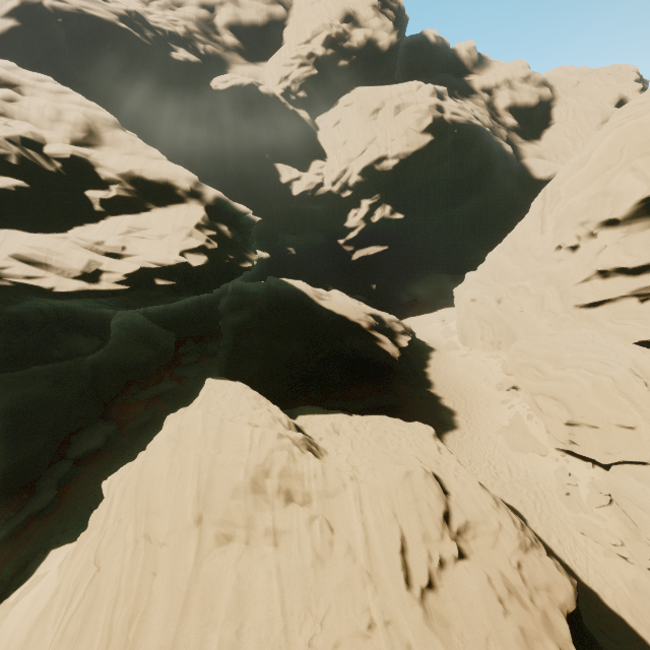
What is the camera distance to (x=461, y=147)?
60.3 meters

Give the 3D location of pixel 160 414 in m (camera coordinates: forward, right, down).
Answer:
(29.66, -14.97, 8.20)

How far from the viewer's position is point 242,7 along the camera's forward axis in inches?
2852

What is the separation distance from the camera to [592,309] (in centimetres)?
2764

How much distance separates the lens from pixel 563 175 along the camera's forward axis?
102 feet

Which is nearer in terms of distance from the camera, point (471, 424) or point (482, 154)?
point (471, 424)

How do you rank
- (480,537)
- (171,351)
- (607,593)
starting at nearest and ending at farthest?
(480,537) < (607,593) < (171,351)

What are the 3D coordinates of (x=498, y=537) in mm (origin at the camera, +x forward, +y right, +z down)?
(11070, 5898, 7248)

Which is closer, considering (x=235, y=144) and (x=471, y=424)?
(x=471, y=424)

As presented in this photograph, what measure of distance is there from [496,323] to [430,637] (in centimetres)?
3072

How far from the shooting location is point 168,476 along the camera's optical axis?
10594 millimetres

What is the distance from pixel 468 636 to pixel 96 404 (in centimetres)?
2898

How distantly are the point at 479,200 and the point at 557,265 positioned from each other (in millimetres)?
41656

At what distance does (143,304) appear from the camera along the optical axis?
20.0 metres

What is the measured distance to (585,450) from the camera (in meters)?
19.0

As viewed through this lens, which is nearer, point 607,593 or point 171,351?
point 607,593

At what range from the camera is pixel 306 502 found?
10.9 metres

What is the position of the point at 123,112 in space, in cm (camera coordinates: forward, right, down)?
(5766, -3576, -3775)

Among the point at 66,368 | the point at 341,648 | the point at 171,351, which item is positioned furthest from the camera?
the point at 171,351

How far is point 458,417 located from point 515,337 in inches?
450

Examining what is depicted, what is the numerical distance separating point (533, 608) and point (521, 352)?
21.4 meters

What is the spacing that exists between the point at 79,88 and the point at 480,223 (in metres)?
77.1

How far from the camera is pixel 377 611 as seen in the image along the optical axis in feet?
27.8
